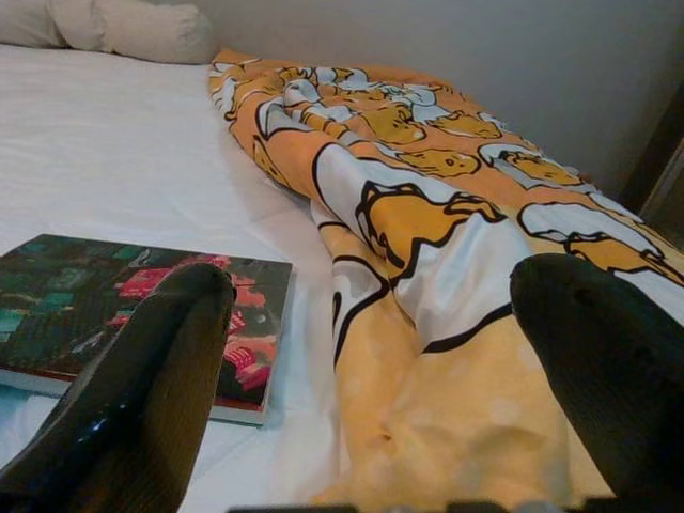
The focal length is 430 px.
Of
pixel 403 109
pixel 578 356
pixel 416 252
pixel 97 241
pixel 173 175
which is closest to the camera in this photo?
pixel 578 356

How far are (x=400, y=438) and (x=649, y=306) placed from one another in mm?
120

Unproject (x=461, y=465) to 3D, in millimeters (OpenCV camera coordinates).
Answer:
(43, 75, 153)

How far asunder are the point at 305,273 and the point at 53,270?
0.181 metres

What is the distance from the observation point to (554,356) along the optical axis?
0.290ft

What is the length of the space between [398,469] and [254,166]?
46.0cm

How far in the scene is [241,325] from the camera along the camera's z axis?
281mm

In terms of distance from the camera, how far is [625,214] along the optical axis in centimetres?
52.6

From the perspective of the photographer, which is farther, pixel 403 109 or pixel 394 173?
pixel 403 109

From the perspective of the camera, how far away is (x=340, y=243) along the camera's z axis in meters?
0.342

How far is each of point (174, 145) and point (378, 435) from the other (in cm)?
52.0

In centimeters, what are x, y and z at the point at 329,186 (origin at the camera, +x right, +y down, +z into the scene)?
(-0.9, -5.5, 35.7)

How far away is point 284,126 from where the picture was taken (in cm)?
44.3

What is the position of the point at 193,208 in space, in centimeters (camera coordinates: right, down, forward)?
(-14.7, -4.5, 43.3)

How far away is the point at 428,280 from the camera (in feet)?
0.818

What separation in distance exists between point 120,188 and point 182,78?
0.580 meters

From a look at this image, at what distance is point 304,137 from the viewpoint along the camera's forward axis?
412mm

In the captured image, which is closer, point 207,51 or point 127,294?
point 127,294

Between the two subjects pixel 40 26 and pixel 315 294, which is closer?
pixel 315 294

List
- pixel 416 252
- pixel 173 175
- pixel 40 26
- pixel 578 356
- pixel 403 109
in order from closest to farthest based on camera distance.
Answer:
1. pixel 578 356
2. pixel 416 252
3. pixel 173 175
4. pixel 403 109
5. pixel 40 26

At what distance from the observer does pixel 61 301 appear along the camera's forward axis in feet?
0.918

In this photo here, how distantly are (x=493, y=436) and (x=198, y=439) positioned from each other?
11.5 centimetres

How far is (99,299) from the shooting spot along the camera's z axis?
28.6cm
